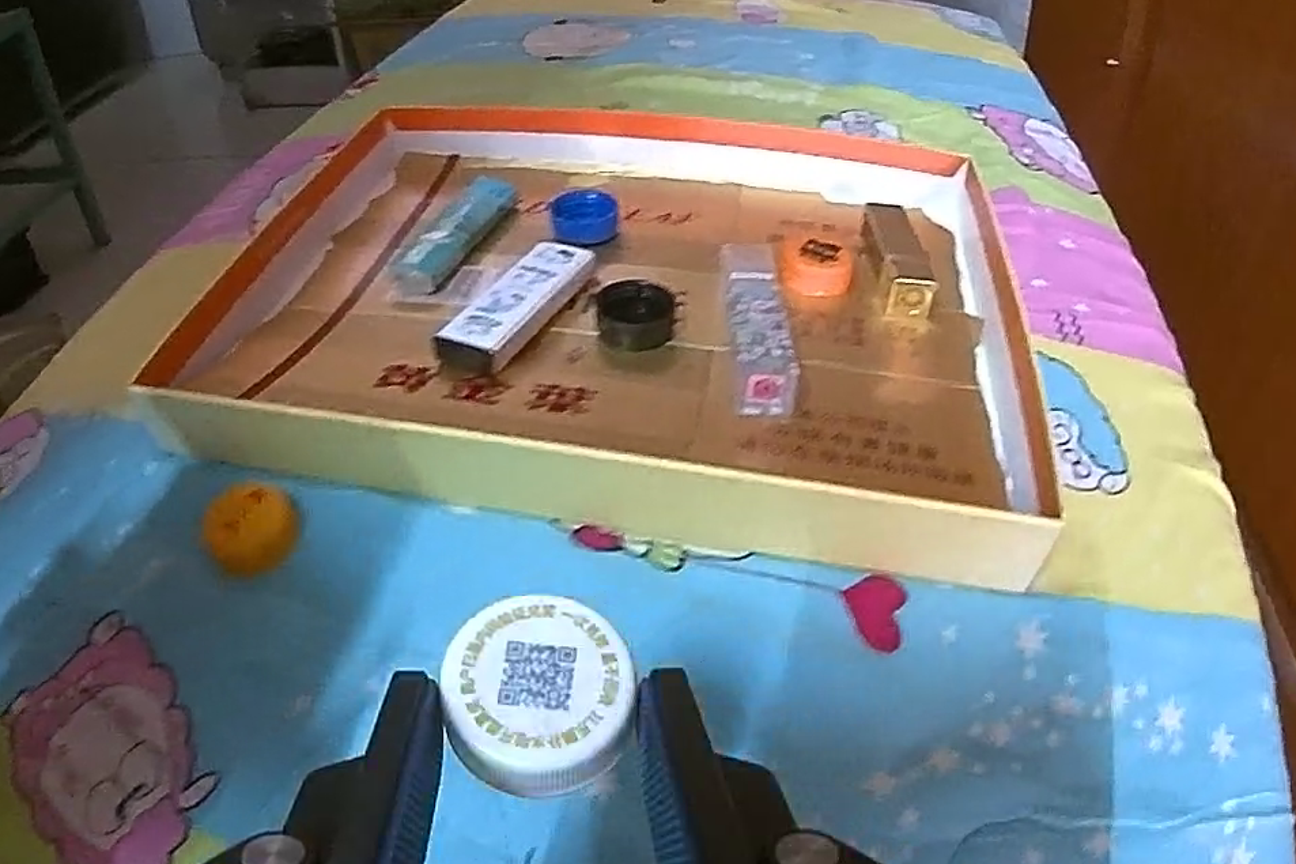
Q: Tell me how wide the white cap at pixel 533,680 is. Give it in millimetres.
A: About 28 millimetres
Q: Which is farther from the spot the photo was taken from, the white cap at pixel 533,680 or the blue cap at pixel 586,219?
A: The blue cap
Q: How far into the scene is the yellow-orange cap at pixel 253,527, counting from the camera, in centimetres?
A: About 24.6 centimetres
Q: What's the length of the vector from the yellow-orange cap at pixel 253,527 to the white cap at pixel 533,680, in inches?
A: About 6.1 inches
